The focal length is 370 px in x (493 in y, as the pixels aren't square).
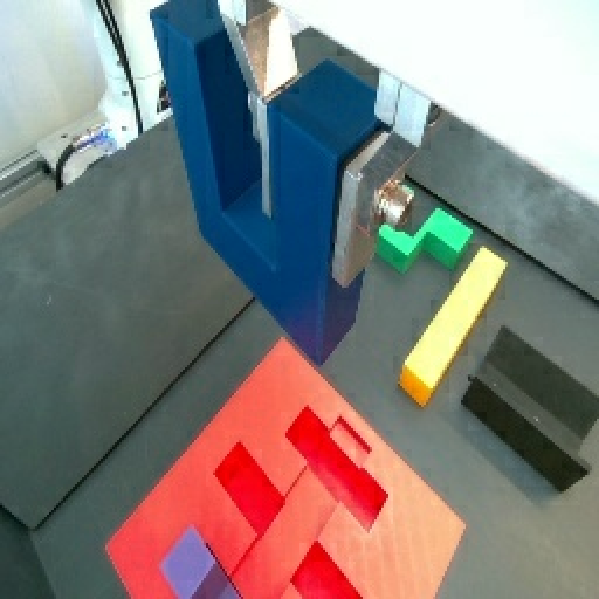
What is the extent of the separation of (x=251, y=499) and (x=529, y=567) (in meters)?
0.28

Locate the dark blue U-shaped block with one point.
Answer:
[258, 200]

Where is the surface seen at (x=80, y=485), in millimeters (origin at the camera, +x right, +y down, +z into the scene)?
(-234, 152, 401)

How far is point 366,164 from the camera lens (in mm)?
117

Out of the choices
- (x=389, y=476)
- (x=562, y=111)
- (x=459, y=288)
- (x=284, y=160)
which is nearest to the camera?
(x=562, y=111)

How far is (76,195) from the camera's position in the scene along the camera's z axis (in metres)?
0.40

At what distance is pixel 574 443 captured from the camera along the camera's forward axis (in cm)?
40.8

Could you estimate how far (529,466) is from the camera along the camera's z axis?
40.3 centimetres

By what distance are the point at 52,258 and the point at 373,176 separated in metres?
0.39

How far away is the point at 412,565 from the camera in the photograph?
0.31 meters

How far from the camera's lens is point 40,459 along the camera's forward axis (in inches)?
14.75

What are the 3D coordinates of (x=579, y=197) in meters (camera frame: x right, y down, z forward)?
(0.403, -0.110, 0.510)

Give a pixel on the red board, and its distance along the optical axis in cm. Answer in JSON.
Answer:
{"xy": [258, 398], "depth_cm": 38.7}

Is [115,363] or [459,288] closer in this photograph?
[115,363]

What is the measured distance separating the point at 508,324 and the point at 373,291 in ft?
0.60

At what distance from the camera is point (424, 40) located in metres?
0.07

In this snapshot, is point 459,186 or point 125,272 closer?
point 125,272

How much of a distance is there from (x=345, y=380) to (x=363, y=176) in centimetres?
36.1

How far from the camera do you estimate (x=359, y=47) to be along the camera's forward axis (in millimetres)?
80
